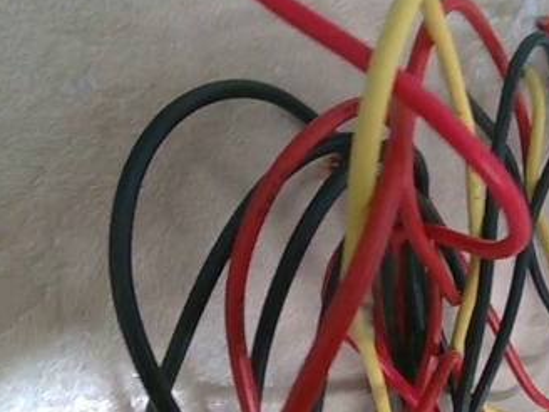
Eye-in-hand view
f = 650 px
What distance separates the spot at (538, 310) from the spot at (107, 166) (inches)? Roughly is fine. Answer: Approximately 6 inches.
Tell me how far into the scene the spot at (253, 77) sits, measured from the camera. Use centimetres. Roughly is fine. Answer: The camera is 12 centimetres from the spot at (253, 77).
